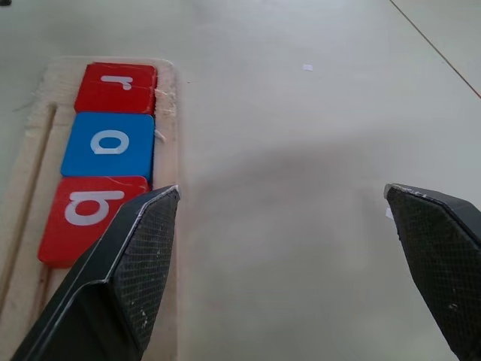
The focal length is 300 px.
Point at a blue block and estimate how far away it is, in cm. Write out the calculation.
Position in the image: (109, 143)
Edges: (68, 143), (152, 148)
Size in pixels = sqrt((152 - 68)^2 + (148 - 143)^2) = 84 px
Physical size: about 3.1 cm
Distance = focal length * physical size / size in pixels = 300 * 3.1 / 84 = 11.1 cm
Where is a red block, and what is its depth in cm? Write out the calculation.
Position in the image: (113, 88)
Edges: (79, 87), (154, 89)
Size in pixels = sqrt((154 - 79)^2 + (89 - 87)^2) = 75 px
Physical size: about 3.2 cm
Distance = focal length * physical size / size in pixels = 300 * 3.2 / 75 = 12.8 cm
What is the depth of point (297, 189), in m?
0.124
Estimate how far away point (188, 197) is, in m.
0.116
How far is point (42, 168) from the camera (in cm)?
11.0
